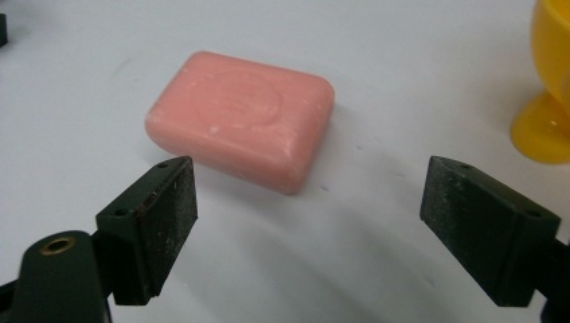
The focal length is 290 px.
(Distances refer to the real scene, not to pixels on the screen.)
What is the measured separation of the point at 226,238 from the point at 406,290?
7.7 cm

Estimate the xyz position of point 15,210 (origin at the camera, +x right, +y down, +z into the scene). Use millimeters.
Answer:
(-139, 25, 150)

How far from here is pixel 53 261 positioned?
0.06 metres

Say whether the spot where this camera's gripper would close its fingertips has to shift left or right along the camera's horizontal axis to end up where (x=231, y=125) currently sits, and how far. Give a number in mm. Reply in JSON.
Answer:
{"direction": "left", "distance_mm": 31}

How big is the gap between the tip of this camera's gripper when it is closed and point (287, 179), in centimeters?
1.1

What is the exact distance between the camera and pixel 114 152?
160mm

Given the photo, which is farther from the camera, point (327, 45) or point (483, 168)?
point (327, 45)

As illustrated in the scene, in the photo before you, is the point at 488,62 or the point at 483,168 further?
the point at 488,62

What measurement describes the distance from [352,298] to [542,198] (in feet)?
0.30

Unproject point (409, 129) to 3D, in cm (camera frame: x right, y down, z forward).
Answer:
(6.2, -1.6, 14.6)

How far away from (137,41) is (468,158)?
0.22 metres

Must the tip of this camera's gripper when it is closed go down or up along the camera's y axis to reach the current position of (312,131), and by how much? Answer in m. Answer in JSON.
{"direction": "up", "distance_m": 0.019}

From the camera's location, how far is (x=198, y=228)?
0.13 meters

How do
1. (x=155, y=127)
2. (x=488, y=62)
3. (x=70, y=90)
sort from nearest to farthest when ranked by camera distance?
(x=155, y=127)
(x=488, y=62)
(x=70, y=90)

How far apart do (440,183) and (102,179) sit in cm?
15.6

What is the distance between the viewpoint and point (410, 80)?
0.16 m

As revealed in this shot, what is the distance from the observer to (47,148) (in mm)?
167

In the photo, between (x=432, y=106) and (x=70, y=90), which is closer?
(x=432, y=106)

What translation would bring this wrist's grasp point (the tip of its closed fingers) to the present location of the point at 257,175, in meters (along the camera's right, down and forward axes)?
(-0.020, 0.000, 0.012)

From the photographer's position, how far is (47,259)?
5.6cm

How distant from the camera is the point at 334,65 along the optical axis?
0.17 metres

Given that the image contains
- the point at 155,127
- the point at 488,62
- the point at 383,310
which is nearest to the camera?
the point at 383,310

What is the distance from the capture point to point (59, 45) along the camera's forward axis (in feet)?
0.69

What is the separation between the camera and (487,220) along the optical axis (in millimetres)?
70

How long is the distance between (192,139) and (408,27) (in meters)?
0.15

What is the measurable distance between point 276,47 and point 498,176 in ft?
0.46

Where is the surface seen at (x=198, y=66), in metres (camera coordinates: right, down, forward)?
(-0.042, -0.046, 0.143)
